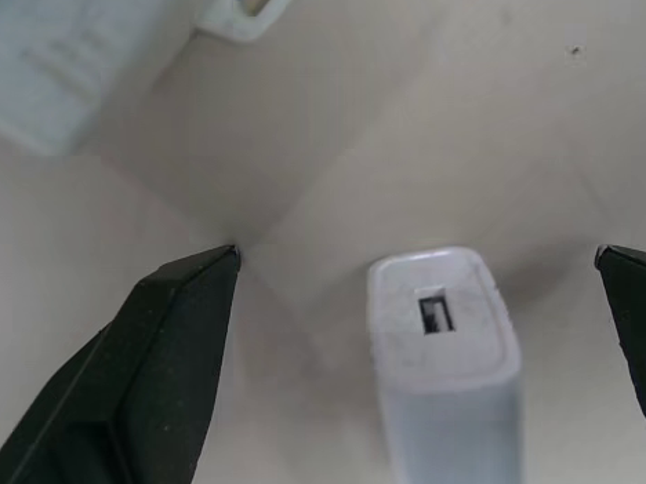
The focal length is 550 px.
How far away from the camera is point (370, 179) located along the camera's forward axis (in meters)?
0.096

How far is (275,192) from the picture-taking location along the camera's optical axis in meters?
0.097

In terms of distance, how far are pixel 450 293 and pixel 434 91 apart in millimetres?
33

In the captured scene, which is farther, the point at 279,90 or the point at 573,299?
the point at 573,299

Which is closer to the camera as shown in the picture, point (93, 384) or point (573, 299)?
point (93, 384)

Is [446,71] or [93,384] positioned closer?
[93,384]

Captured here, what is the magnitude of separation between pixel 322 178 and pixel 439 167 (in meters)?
0.021

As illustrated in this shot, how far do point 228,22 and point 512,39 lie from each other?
0.143 ft

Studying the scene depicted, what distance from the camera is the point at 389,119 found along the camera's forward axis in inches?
3.53

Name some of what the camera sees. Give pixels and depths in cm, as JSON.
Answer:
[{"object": "white charger", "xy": [443, 360], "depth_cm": 8.1}]

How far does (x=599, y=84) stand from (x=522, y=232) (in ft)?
0.097

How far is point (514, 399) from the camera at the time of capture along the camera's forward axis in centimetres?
8.0

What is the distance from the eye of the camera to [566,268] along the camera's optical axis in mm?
104

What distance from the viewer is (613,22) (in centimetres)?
8.1

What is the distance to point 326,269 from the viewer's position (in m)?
0.105

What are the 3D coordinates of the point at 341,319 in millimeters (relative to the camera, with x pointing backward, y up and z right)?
(-110, -15, 4)

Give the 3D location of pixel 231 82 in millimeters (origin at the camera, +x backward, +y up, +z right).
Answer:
(-85, 25, -14)

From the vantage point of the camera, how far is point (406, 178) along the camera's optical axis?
9.6 centimetres
